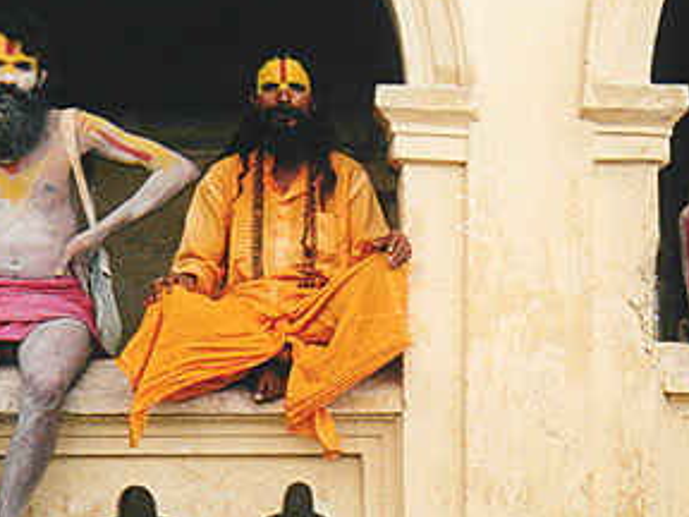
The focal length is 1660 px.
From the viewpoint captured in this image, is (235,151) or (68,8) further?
(68,8)

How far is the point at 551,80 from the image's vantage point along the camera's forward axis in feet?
20.3

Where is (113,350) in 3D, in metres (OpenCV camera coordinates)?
(-0.89, 0.36, 6.64)

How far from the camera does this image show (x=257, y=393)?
6206 millimetres

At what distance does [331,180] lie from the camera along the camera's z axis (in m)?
6.75

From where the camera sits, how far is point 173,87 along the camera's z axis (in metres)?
9.03

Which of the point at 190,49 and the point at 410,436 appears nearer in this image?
the point at 410,436

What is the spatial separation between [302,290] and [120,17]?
3.08 meters

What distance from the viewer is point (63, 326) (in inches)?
249

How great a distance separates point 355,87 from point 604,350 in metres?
3.26

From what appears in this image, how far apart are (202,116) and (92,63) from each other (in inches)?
25.7

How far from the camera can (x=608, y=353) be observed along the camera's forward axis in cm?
616

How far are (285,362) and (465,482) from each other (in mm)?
803

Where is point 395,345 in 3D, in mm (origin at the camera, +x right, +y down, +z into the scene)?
(186, 314, 5984)

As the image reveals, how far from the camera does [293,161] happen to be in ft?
22.3

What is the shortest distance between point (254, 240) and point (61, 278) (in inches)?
29.7

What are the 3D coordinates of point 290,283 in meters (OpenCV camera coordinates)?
(-0.21, 0.10, 6.55)

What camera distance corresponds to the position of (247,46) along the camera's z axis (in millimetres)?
9057

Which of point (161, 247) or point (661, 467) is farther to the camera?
point (161, 247)

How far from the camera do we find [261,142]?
681 cm

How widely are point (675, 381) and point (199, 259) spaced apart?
193 centimetres
